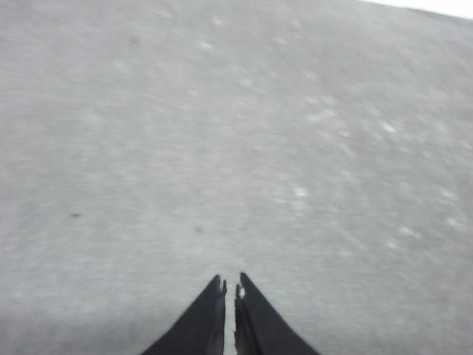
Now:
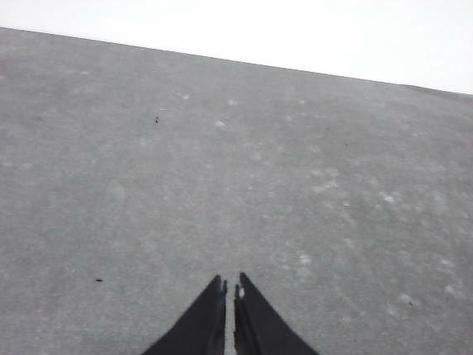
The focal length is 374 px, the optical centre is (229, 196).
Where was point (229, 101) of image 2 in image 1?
[216, 21]
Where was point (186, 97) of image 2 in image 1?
[166, 15]
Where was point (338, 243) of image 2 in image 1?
[335, 175]
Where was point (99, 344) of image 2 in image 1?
[79, 284]
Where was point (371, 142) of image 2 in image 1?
[371, 68]
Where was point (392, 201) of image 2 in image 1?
[393, 131]
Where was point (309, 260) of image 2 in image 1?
[304, 193]
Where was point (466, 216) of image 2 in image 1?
[469, 146]
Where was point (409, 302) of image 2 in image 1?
[411, 235]
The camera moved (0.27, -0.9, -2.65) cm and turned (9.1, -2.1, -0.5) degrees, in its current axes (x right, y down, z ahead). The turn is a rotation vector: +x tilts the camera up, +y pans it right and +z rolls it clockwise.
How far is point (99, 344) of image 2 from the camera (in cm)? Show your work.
In image 1: (79, 284)
Lens distortion: small
With the camera's turn undone = (79, 284) rotated by (-9.1, 2.1, 0.5) degrees = (86, 347)
Parallax in x = 86 - 99 = -13 px
Pixels from centre = 86 - 229 = -143 px
Depth = (focal length · move right - pixels from centre · move ahead) / parallax = (374 · 0.27 - (-143) · (-2.65)) / (-13) = (100.98 - 378.95) / (-13) = -277.97 / (-13) = 21.4 cm
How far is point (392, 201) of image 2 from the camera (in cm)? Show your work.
In image 1: (393, 131)
Lens distortion: small
With the camera's turn undone = (393, 131) rotated by (-9.1, 2.1, 0.5) degrees = (407, 192)
Parallax in x = 407 - 392 = 15 px
Pixels from centre = 407 - 229 = 178 px
Depth = (focal length · move right - pixels from centre · move ahead) / parallax = (374 · 0.27 - 178 · (-2.65)) / 15 = (100.98 - (-471.7)) / 15 = 572.68 / 15 = 38.2 cm
